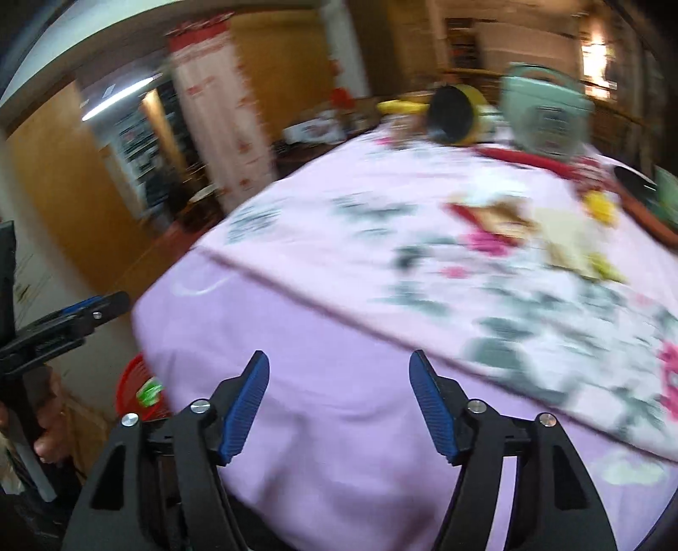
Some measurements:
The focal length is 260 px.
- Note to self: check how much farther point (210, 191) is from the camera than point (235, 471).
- 2585mm
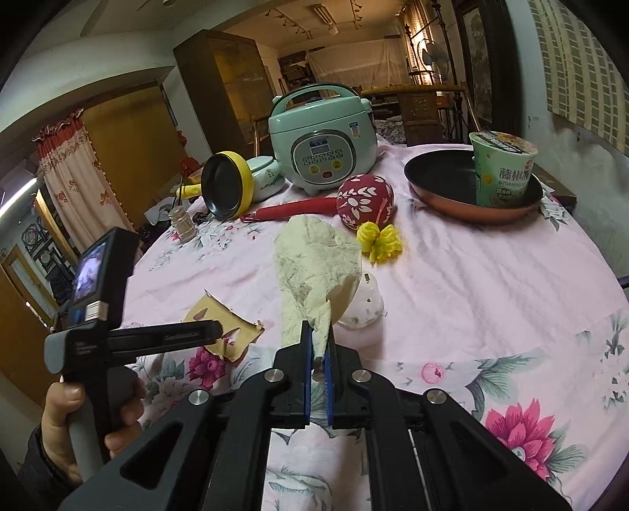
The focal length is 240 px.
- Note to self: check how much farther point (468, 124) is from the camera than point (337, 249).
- 1335mm
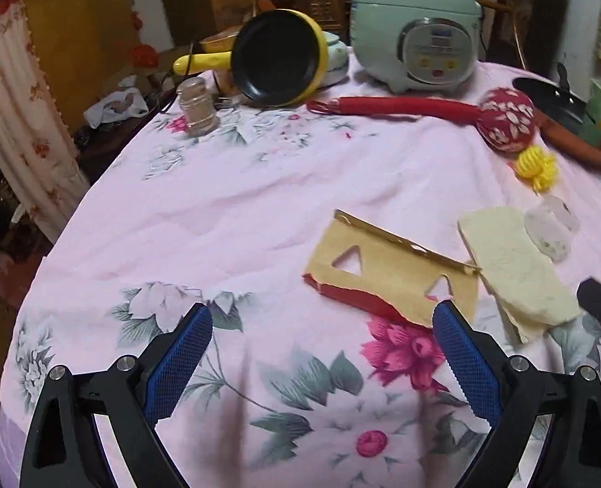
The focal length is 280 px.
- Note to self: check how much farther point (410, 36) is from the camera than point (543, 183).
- 65mm
